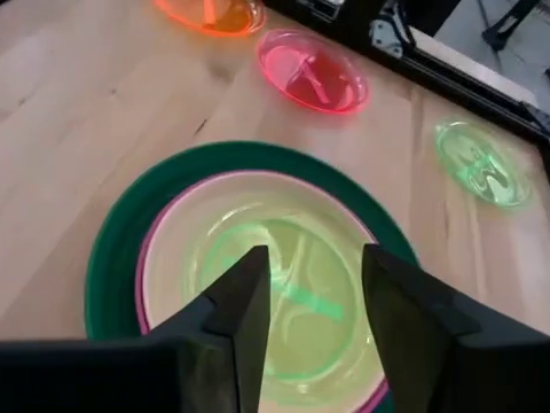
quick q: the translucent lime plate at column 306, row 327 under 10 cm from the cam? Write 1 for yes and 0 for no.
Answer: 0
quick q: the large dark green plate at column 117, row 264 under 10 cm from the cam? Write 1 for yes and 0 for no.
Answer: 0
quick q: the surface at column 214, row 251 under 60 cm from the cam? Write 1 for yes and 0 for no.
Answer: 1
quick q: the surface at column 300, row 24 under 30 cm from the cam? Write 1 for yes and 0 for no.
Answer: 0
